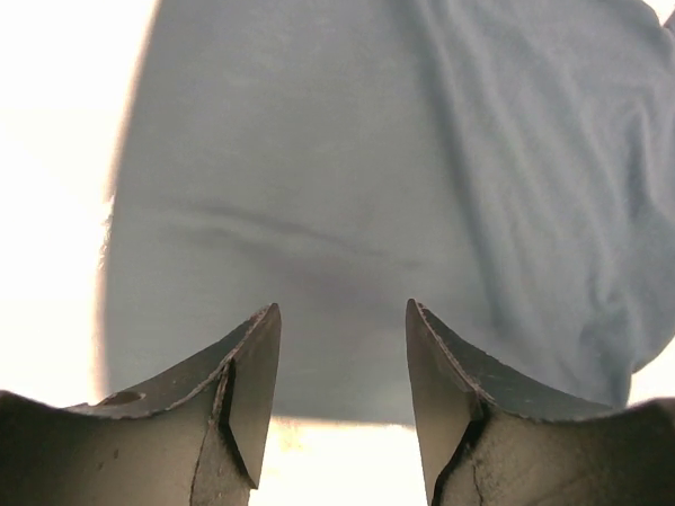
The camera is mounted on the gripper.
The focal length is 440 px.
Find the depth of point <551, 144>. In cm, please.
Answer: 36.8cm
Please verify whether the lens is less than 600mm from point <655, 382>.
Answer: yes
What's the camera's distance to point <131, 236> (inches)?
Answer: 10.4in
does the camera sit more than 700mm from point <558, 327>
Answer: no
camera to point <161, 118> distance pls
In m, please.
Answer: 0.266m
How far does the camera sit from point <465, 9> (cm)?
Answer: 33.0cm
